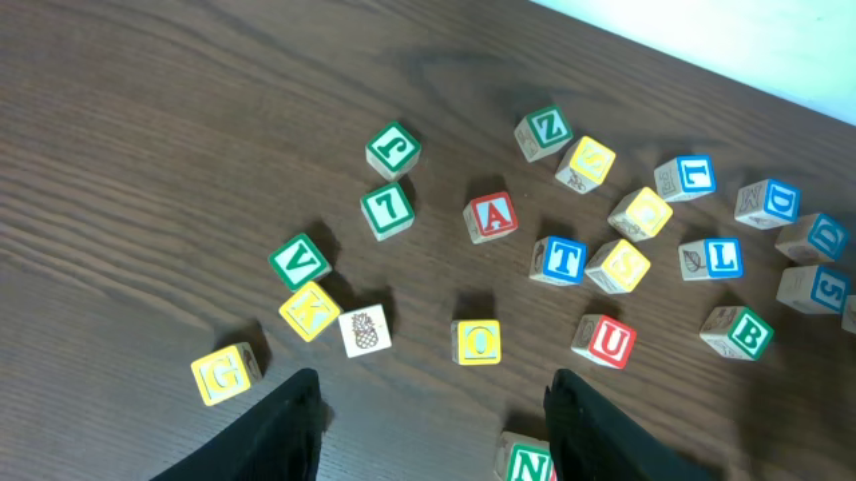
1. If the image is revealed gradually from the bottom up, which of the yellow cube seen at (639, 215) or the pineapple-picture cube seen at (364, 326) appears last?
The yellow cube
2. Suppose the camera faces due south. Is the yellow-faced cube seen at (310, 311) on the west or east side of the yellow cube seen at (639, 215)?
East
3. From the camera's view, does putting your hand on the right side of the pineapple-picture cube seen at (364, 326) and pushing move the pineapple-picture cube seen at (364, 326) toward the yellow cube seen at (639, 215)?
No
